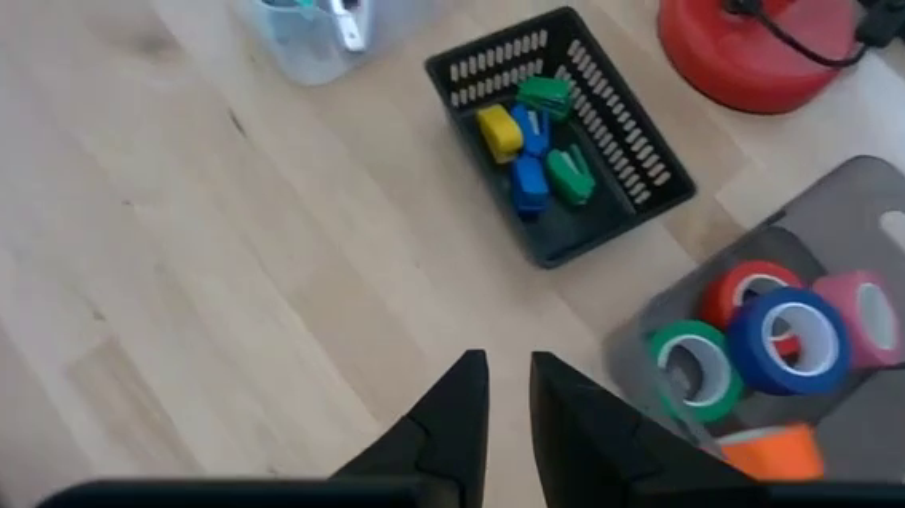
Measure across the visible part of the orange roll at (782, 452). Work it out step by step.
Actual size ≈ 5.0 cm
Edge pixels: (722, 452), (819, 452)
Size in pixels = 819 - 722 = 97 px
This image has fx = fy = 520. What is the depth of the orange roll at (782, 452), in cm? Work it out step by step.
Depth = focal length * actual size / size in pixels = 520 * 5.0 / 97 = 26.8 cm
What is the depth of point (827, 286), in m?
0.322
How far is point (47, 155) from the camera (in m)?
0.342
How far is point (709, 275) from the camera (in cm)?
35.4
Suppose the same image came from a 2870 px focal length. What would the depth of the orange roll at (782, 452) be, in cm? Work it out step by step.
Depth = focal length * actual size / size in pixels = 2870 * 5.0 / 97 = 147.9 cm
